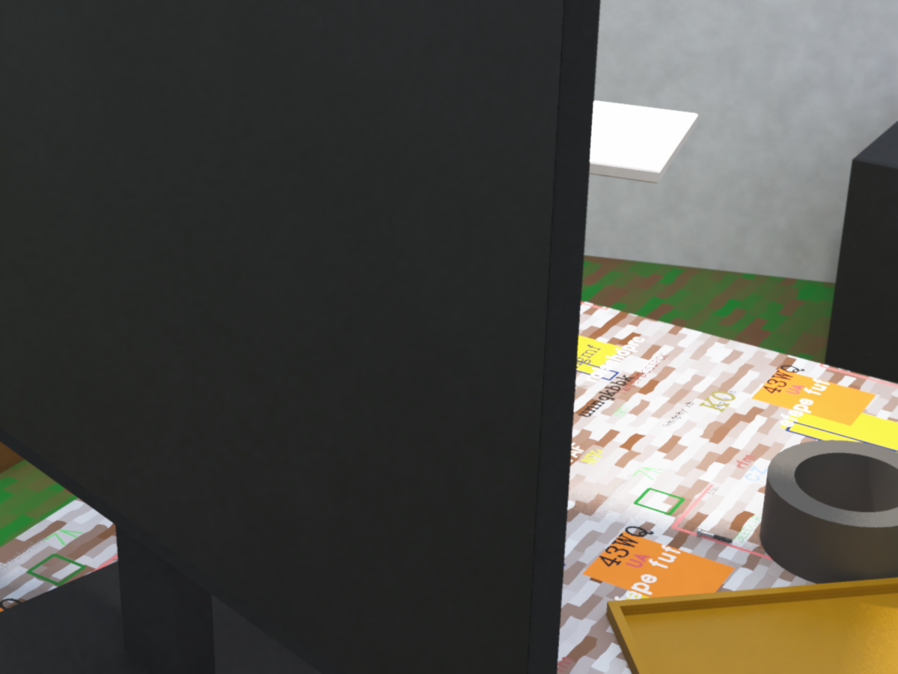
How far do you reckon the point at (699, 76) is from the bolt located at (712, 535)? (Unit: centimetres) Answer in JSON.
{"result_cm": 247.6}
Give the depth of the point at (115, 591) relative to the camera. (Unit: centimetres) Answer in JSON.
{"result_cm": 104.0}
please estimate depth for the point at (633, 51)
(Unit: centimetres) Answer in JSON.
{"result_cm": 349.3}
At what distance from the camera does the bolt located at (712, 535) appear? (Unit: centimetres) Answer in JSON.
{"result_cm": 112.5}
So which is further, the point at (699, 76) or the point at (310, 64)? Answer in JSON.
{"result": "point at (699, 76)"}
I need to know: is the point at (92, 670) nearer the camera than the point at (776, 456) is? Answer in JSON.
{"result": true}
Camera-to-point at (291, 105) range? (Unit: centimetres) Answer in JSON.
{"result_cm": 70.1}
Roughly how far is the point at (291, 105) from the point at (115, 591) in the actual scene? (Unit: centimetres) Answer in JSON.
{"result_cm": 44.5}
